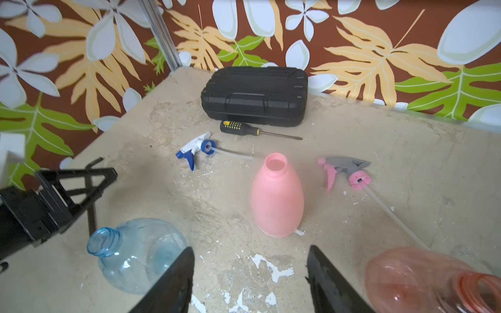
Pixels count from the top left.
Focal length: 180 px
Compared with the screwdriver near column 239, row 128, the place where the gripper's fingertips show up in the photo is lower.
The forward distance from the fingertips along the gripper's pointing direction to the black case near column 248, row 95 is 34.7cm.
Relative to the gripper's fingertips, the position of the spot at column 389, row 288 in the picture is lower.
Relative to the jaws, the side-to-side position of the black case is 0.7cm left.
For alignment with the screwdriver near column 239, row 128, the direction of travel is left.
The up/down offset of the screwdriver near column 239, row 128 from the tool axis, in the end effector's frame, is 3.9cm down.
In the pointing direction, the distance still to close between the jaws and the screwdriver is 32.3cm.
